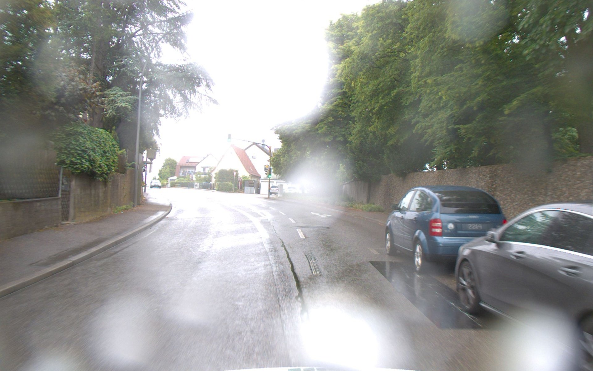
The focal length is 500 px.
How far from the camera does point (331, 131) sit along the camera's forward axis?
120 ft

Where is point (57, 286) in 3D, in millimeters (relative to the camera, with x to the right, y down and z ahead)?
(-3687, 1493, 7538)

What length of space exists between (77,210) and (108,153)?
3146 millimetres

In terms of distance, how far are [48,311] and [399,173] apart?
22.7 m

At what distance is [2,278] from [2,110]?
3925mm

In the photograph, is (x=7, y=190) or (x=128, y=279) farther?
(x=7, y=190)

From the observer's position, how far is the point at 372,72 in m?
24.9

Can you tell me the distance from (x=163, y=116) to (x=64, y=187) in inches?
665

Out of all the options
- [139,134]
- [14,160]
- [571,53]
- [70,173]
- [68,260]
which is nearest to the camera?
[68,260]

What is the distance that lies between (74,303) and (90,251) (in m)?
4.50

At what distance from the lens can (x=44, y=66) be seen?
10.1m

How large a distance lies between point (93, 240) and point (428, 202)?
8.26 metres

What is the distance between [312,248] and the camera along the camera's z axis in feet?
39.9

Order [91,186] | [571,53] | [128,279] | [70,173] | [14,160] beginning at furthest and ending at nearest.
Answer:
1. [91,186]
2. [70,173]
3. [14,160]
4. [571,53]
5. [128,279]

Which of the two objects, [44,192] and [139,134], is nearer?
[44,192]

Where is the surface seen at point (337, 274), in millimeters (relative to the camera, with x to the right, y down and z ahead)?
(629, 1524, 8671)

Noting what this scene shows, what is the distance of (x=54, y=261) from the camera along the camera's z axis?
9189mm

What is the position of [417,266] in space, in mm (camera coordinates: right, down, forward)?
(2027, 1398, 8694)

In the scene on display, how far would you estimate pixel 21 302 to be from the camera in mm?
6571

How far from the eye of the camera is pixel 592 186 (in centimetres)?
1058

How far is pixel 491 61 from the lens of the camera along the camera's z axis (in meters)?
12.9

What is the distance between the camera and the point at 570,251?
425cm

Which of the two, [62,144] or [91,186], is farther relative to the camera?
[91,186]
